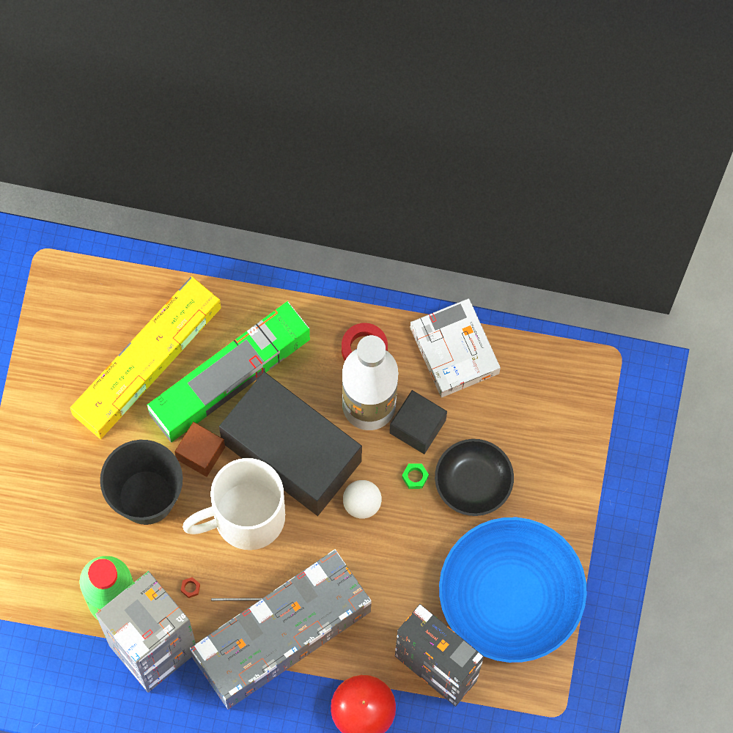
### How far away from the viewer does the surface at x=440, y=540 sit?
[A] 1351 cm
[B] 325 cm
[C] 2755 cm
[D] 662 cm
[B] 325 cm

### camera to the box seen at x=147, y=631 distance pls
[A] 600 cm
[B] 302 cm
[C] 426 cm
[B] 302 cm

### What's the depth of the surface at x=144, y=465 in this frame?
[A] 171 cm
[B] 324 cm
[B] 324 cm

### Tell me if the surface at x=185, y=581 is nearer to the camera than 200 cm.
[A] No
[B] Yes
[A] No

